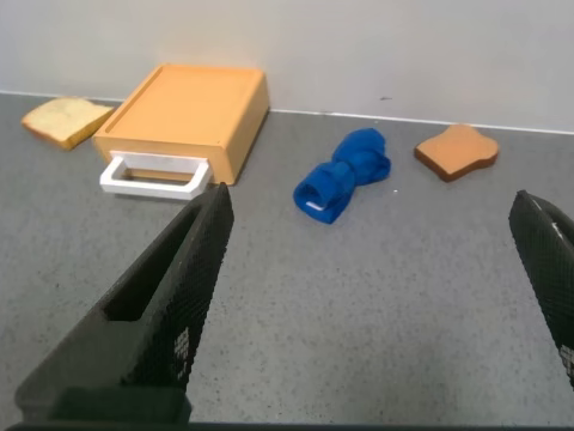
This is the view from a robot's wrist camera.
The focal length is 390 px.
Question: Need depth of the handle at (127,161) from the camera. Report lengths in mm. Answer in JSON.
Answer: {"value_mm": 386}

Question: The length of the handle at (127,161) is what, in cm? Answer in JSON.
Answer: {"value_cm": 10.7}

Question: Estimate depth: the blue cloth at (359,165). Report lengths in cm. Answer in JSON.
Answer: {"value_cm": 36.7}

